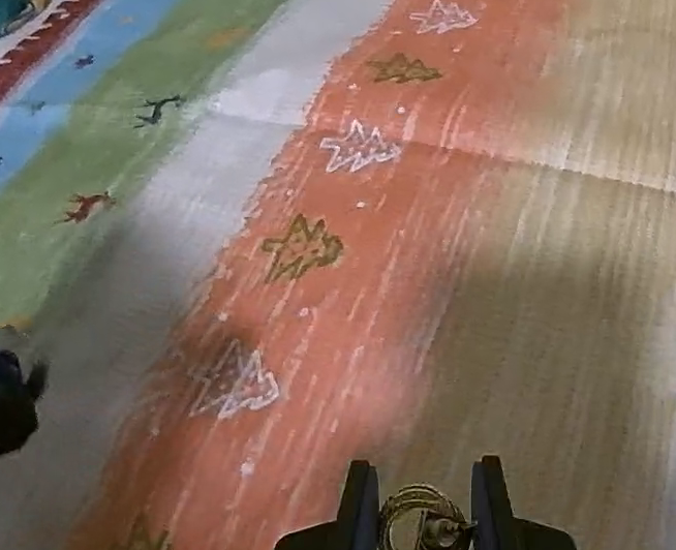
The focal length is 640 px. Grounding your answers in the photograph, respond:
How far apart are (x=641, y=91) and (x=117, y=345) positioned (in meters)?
0.29

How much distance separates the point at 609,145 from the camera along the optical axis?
0.29 meters

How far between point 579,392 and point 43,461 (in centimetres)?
22.4

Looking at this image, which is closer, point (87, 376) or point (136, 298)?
point (87, 376)

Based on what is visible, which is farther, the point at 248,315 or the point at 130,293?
the point at 130,293

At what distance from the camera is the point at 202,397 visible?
0.825 feet

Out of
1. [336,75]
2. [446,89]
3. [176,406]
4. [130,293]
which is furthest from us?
[336,75]

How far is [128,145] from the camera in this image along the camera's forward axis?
1.207ft

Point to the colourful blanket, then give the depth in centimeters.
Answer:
(644, 173), 27.0 centimeters

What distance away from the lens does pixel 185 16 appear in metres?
0.46

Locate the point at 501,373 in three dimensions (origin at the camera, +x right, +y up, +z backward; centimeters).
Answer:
(6.1, -3.7, -22.9)

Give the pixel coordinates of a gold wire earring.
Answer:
[422, 535]

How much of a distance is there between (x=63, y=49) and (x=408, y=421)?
44.7cm

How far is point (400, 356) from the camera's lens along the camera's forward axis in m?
0.24

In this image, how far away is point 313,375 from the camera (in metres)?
0.25

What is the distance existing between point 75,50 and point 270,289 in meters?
0.34

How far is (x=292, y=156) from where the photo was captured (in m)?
0.33

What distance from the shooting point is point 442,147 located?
12.08 inches

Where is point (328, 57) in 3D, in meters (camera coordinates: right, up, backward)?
(-0.009, 0.133, -0.374)
